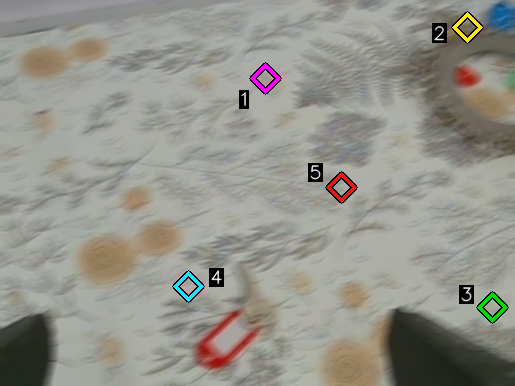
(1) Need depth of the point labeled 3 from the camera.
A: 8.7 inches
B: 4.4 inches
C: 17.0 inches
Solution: C: 17.0 inches
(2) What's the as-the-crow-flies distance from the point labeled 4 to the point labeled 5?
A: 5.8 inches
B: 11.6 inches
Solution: A: 5.8 inches
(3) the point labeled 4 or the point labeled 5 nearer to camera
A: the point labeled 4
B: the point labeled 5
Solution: A: the point labeled 4
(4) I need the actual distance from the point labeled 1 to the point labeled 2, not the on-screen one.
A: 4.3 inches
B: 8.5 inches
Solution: B: 8.5 inches
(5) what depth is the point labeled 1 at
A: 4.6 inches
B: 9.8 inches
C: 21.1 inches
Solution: C: 21.1 inches
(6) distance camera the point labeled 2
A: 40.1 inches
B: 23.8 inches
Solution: B: 23.8 inches
